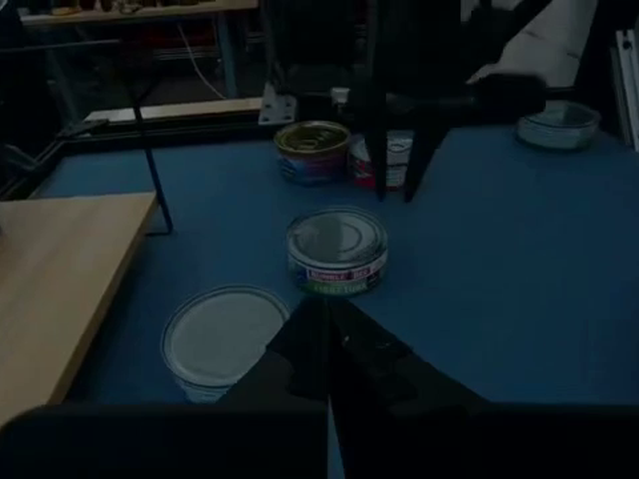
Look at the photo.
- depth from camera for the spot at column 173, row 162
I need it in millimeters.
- ~549 millimeters
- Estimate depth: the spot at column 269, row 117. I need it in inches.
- ~23.9 inches
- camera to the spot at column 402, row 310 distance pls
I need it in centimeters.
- ~32.7 centimeters
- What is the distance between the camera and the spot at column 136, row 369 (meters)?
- ~0.290 meters
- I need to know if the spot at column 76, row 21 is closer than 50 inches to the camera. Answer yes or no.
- No
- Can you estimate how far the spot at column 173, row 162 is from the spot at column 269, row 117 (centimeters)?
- ~15.1 centimeters
